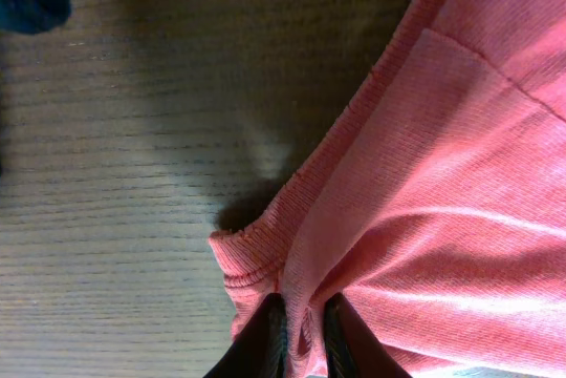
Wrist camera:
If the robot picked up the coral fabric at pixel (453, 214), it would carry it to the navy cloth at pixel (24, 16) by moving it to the left in the frame.
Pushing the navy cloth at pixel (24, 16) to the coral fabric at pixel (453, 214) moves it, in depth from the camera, farther
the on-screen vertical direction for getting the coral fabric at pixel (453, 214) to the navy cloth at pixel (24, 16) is up
